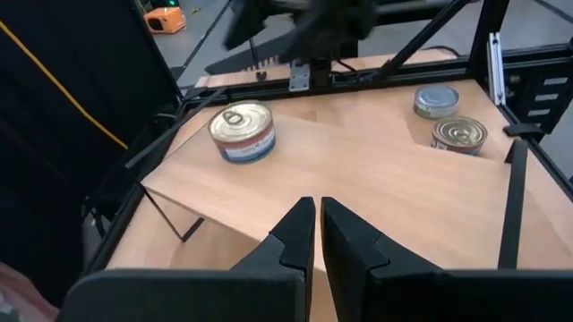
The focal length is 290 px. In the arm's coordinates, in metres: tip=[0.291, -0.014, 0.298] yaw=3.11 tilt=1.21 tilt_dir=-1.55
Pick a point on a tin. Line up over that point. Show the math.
Tin: at (242, 128)
Where the gripper would land: below the picture
Offset right in the picture: about -0.085 m
Offset up in the picture: about 0.232 m
Picture right, in the arm's axes = (cos(yaw), sin(yaw)) = (cos(3.11), sin(3.11)) = (-1.000, 0.032)
Picture up, in the arm's axes = (-sin(yaw), cos(yaw)) = (-0.032, -1.000)
Move = offset right * picture right + offset up * picture up = -0.085 * (-1.000, 0.032) + 0.232 * (-0.032, -1.000) = (0.078, -0.235) m
Goal = tip + move = (0.291, -0.014) + (0.078, -0.235) = (0.369, -0.249) m
Distance to move = sqrt(0.078^2 + (-0.235)^2) = 0.248 m
Lined up already (within 0.02 m)? 0.248 >= 0.02, so no
